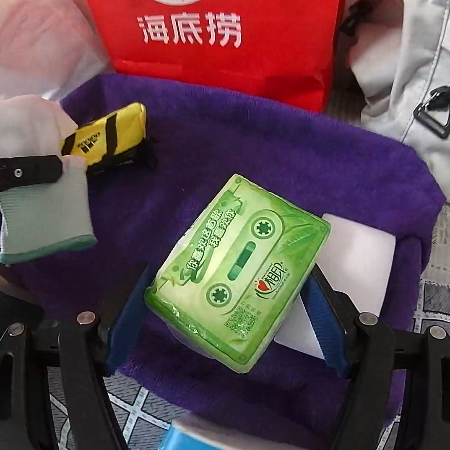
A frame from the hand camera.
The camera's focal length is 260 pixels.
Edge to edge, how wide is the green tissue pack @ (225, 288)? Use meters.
Somewhere near 0.053 m.
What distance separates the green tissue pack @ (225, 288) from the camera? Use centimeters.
I'd say 9.7 cm.
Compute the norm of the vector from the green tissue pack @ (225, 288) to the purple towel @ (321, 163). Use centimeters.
Close to 13.4 cm.
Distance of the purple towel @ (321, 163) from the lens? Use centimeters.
I'd say 19.0 cm.
